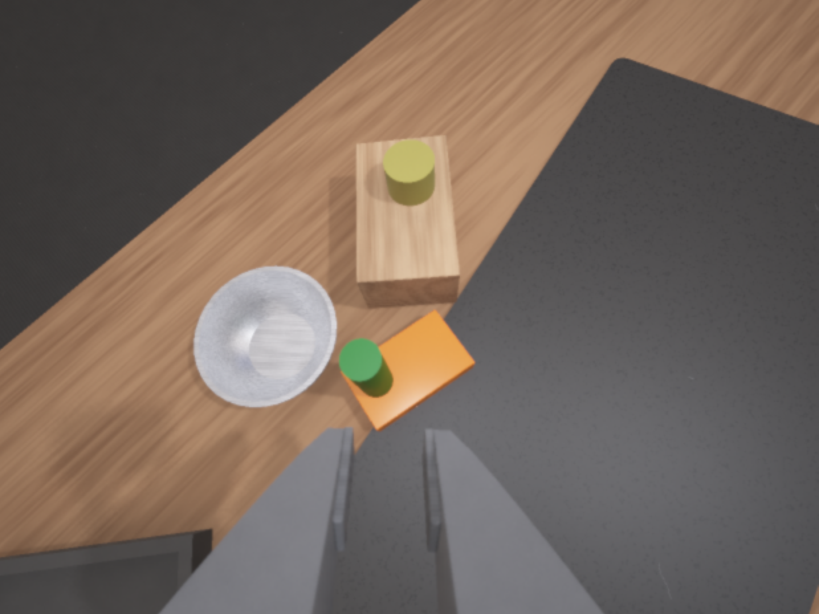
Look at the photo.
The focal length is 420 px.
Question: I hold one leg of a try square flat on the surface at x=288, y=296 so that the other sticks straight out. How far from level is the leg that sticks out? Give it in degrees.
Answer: 38

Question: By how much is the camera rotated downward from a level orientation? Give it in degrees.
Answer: 70

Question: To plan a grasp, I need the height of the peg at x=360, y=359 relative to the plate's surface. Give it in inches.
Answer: 2.2

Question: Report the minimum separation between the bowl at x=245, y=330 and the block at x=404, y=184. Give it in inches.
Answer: 0.7

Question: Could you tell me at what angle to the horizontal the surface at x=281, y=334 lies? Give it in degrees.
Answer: 0

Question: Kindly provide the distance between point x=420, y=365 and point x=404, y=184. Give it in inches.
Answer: 4.1

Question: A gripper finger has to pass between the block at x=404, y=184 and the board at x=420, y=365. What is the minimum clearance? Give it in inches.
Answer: 0.4

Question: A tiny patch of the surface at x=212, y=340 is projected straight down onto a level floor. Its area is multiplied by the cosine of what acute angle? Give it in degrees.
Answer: 69

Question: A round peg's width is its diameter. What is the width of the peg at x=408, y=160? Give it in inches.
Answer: 1.2

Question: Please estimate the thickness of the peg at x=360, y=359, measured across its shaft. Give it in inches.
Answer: 0.8

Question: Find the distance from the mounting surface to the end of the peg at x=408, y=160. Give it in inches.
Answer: 0.9

